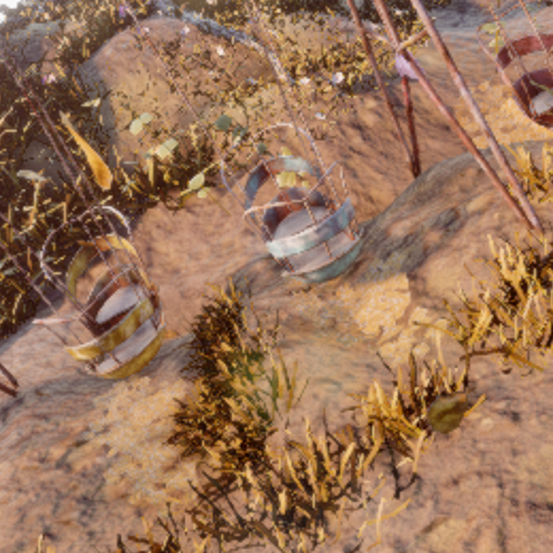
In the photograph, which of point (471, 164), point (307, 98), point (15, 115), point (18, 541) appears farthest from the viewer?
point (15, 115)

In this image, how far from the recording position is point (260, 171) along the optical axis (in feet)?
29.0

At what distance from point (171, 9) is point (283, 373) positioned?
40.3ft

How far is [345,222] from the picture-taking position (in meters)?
6.99

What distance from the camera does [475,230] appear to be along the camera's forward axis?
23.2 feet

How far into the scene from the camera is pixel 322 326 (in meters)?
7.60

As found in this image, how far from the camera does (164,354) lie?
9014 millimetres

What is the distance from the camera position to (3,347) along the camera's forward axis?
35.5 ft

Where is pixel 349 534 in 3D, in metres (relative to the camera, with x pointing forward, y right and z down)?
(4.64, 0.45, 1.58)

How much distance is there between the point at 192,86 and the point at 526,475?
1103 cm

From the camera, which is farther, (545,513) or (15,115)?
(15,115)

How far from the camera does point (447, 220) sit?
24.8 feet

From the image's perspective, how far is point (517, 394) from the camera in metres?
4.92

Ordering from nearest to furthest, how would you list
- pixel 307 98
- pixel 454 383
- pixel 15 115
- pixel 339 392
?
pixel 454 383, pixel 339 392, pixel 307 98, pixel 15 115

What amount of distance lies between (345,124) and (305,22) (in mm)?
3656

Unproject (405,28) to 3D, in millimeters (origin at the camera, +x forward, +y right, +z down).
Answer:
(12653, 2485, -4834)

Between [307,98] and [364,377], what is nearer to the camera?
[364,377]

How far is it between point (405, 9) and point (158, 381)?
11.2 meters

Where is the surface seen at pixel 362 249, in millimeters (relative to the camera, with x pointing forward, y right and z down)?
(8473, 1049, -384)

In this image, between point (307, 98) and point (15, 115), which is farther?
point (15, 115)

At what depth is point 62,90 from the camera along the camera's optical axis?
13.7 m

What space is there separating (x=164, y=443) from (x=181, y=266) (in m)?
4.37

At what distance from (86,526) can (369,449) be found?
2957 mm
